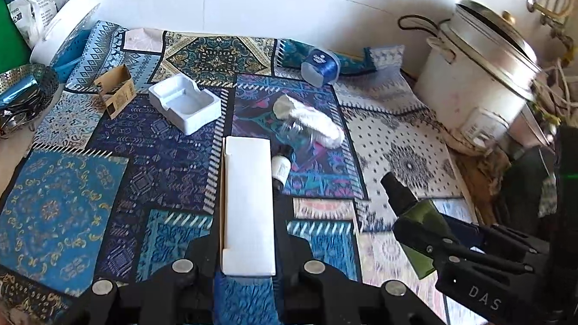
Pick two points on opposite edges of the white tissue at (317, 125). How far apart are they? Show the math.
True size ≈ 11.4 cm
Edge pixels: (276, 100), (342, 141)
Apparent size = √((342 − 276)² + (141 − 100)²) = 78 px
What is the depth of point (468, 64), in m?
0.33
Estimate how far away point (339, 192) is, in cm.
34.3
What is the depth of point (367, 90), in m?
0.53
